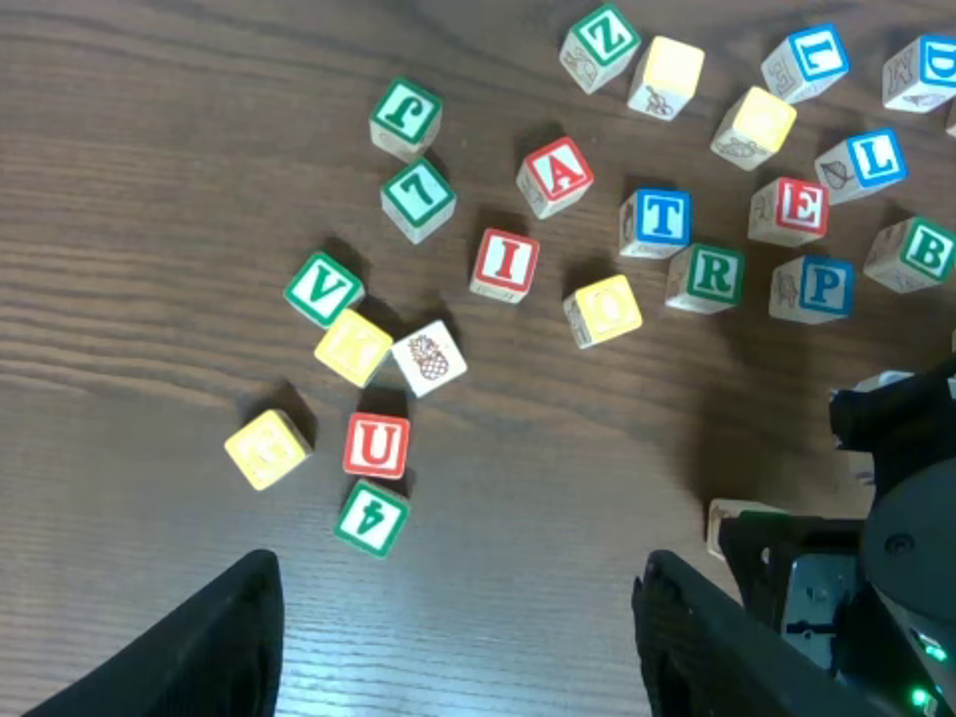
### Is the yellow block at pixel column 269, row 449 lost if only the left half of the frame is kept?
No

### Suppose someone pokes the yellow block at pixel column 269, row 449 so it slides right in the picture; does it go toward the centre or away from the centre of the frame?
Toward the centre

